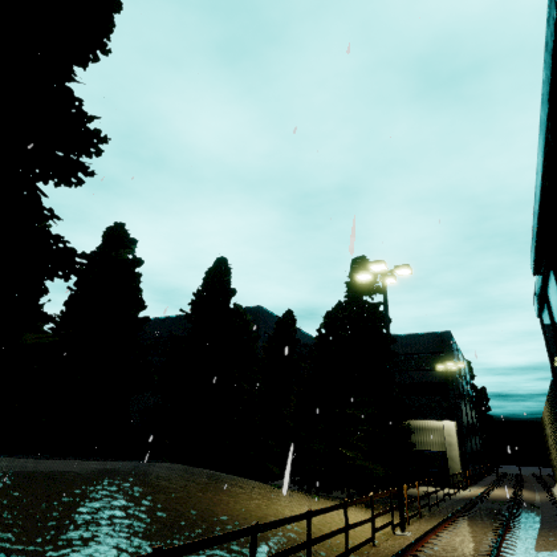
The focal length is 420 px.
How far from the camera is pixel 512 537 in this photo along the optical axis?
51.4 ft

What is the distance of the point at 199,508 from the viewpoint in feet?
45.8

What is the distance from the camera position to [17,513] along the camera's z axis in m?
10.2

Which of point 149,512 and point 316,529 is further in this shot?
point 316,529

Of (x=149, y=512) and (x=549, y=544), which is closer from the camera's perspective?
(x=149, y=512)

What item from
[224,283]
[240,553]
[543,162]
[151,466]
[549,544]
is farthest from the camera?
[224,283]

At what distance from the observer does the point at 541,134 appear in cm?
310

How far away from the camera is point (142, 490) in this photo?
49.9ft

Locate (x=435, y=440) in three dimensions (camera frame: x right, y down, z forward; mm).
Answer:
(14116, 14231, 39752)

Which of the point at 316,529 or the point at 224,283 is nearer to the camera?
the point at 316,529

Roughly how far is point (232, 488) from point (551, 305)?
670 inches

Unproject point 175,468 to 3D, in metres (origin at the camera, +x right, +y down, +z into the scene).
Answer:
(-5.10, 9.23, 22.02)

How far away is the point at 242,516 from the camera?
13.9 m

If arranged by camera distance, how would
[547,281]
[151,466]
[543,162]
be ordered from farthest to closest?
1. [151,466]
2. [547,281]
3. [543,162]

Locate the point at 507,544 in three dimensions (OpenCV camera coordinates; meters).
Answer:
(7.31, 8.35, 14.47)

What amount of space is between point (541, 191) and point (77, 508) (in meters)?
12.7

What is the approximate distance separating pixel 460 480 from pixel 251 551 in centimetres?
3327

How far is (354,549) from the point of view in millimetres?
12648

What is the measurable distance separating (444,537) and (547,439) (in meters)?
6.44

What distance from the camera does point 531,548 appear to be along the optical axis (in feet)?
48.1

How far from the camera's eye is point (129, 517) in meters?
11.5

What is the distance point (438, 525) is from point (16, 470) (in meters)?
15.1

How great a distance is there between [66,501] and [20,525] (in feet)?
8.80
